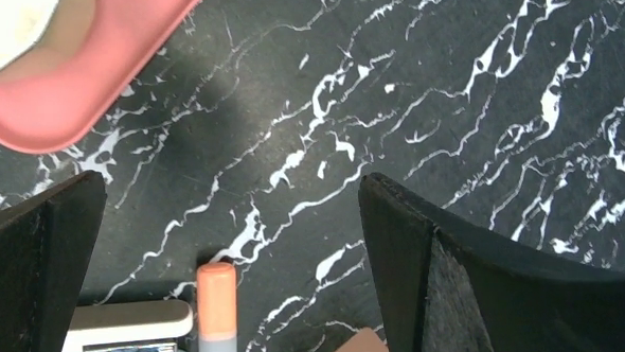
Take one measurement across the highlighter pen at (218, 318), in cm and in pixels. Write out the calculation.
Real size: about 2.2 cm
Opposite edges: (199, 319), (237, 318)
Size in pixels = sqrt((237 - 199)^2 + (319 - 318)^2) = 38 px
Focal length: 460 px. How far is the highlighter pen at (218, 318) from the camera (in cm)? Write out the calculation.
Distance = focal length * real size / size in pixels = 460 * 2.2 / 38 = 26.6 cm
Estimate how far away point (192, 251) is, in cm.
28.6
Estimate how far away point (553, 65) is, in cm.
31.3
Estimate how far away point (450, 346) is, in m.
0.084
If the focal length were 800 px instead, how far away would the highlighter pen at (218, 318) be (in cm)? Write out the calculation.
Distance = focal length * real size / size in pixels = 800 * 2.2 / 38 = 46.3 cm
